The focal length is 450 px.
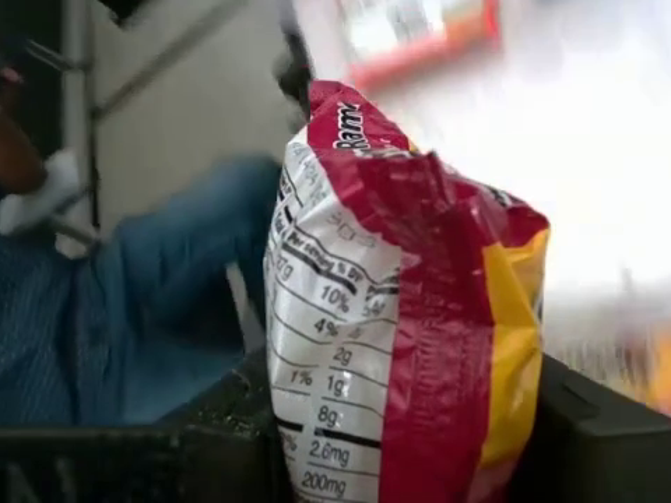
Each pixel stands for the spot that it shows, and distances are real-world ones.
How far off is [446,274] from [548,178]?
302 mm

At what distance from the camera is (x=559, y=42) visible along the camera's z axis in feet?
1.12

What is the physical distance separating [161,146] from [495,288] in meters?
2.15

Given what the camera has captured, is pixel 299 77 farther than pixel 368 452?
Yes

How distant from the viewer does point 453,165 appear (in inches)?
14.41

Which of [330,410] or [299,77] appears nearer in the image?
[330,410]

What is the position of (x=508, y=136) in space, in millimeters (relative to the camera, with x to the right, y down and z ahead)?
(133, -89, 348)

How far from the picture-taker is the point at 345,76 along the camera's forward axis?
44.0 centimetres

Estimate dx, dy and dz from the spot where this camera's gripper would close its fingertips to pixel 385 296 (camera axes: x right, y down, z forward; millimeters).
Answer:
(-3, -13, -46)

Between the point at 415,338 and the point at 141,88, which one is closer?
the point at 415,338

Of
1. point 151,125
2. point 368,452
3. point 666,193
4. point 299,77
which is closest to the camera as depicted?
point 368,452

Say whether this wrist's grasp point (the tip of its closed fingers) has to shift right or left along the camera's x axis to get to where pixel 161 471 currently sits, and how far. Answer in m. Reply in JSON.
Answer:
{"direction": "left", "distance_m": 0.024}

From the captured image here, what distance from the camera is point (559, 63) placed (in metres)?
0.34

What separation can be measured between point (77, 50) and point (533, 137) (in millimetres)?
2988

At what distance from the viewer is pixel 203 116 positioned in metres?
1.89

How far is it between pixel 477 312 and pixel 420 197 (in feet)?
0.06

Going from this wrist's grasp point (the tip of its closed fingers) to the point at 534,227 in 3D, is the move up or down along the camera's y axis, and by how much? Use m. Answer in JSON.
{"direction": "up", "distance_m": 0.023}

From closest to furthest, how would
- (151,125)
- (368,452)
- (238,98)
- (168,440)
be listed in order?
(168,440) → (368,452) → (238,98) → (151,125)

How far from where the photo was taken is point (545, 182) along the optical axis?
0.33 meters

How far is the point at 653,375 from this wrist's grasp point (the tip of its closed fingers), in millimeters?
176

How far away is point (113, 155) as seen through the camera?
2197 millimetres

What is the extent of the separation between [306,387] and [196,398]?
16mm

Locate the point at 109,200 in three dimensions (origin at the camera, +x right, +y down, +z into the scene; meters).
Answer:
(-1.075, -0.243, 2.143)

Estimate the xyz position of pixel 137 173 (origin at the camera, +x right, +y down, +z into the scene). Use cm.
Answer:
(-90.2, -35.4, 205.6)

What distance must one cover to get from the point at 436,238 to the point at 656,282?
28.6 cm

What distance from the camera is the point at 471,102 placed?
0.37m

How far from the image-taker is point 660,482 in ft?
0.14
